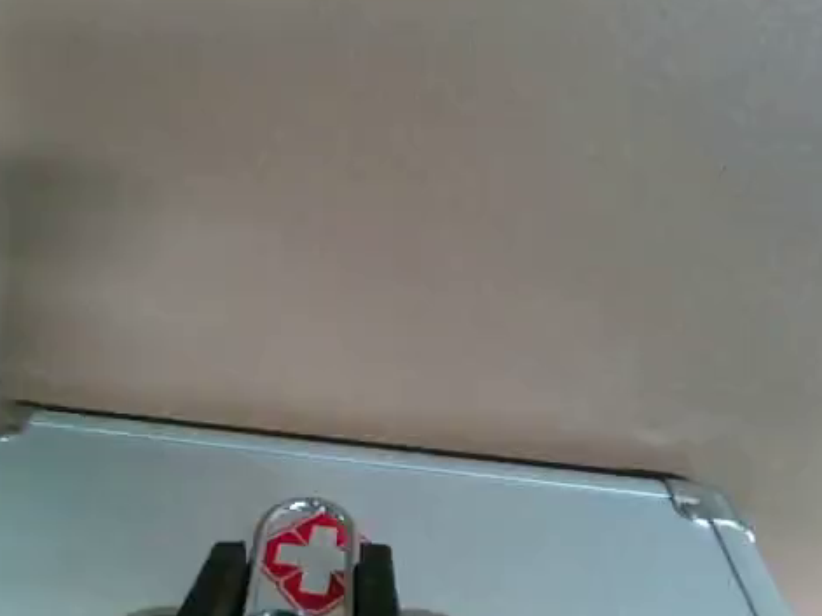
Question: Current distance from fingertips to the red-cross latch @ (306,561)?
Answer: 0.9 cm

